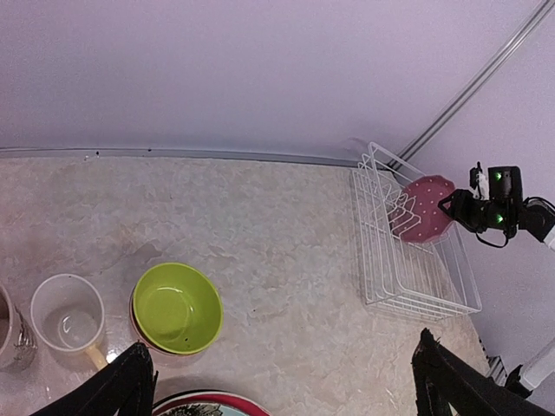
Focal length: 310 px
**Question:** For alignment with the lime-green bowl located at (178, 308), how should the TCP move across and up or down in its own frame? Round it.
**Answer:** The alignment correction needed for the lime-green bowl located at (178, 308) in the gripper's own frame is 5 in to the left and 8 in down.

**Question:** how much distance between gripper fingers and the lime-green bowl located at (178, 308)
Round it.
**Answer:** The fingertips are 12 in from the lime-green bowl located at (178, 308).

